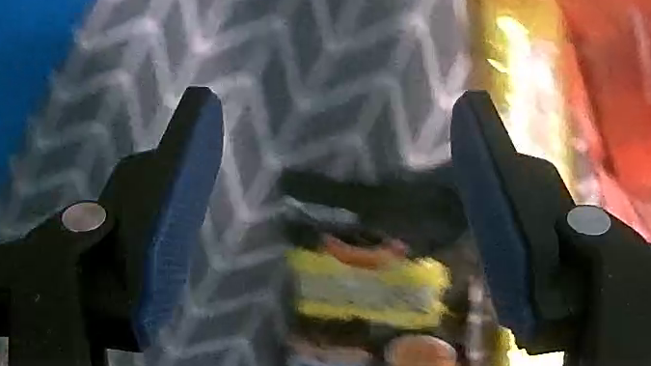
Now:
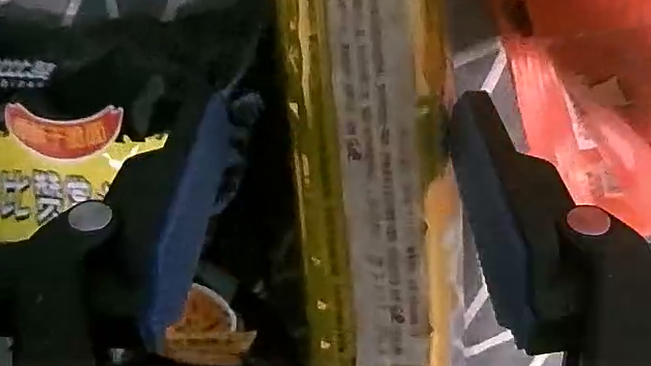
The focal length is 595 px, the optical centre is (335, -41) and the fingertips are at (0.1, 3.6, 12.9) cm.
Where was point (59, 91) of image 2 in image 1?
[363, 230]
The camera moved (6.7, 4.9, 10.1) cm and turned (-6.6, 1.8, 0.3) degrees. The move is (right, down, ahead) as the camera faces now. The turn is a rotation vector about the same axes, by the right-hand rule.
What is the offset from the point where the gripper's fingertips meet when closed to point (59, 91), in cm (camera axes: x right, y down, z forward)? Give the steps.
In image 1: (363, 230)
Lens distortion: too large to triangulate
Depth by eye ≈ 12.2 cm
Right of the camera ≈ -6.2 cm
Down from the camera ≈ 3.0 cm
From the fingertips = (right, down, depth) - fingertips = (-6.2, 3.0, 12.2) - (0.1, 3.6, 12.9) = (-6.3, -0.6, -0.7) cm
Between the fingers? no
